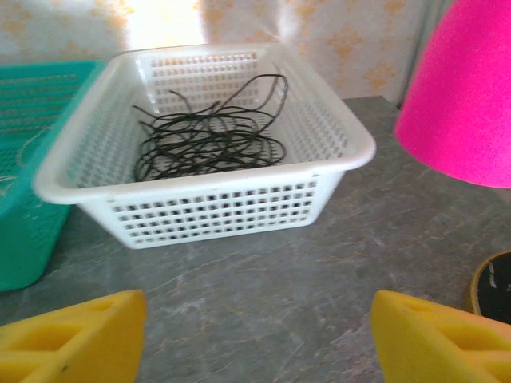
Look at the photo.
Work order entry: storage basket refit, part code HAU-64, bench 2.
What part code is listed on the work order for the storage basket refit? The part code listed is HAU-64.
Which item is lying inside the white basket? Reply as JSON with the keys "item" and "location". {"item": "tangled black cord", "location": "inside the white basket"}
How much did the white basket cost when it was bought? The photo doesn't show what the white basket cost, so I can't tell.
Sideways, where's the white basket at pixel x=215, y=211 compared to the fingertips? 3.7 centimeters left, roughly.
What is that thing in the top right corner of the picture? It is a bright pink, smooth, rounded object that is only partly in view, so I can't be sure exactly what it is.
